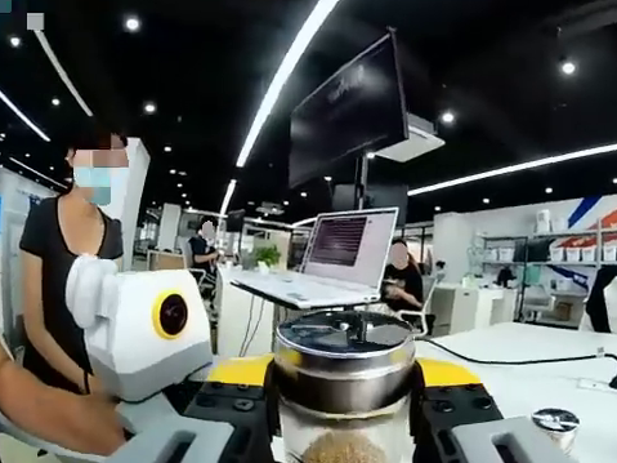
Input: Which object, the open laptop near (334, 258) or the spot at pixel (503, 212), has more distance to the camera?
Output: spot at pixel (503, 212)
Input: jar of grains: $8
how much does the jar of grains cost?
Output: the jar of grains costs $8.
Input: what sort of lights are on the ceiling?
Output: long bright strips and small round spotlights
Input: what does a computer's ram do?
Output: holds data temporarily while programs are running
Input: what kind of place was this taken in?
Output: it looks like an open office or lab with desks, screens and shelves.
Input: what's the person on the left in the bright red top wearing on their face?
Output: the top is black, and they're wearing a face mask
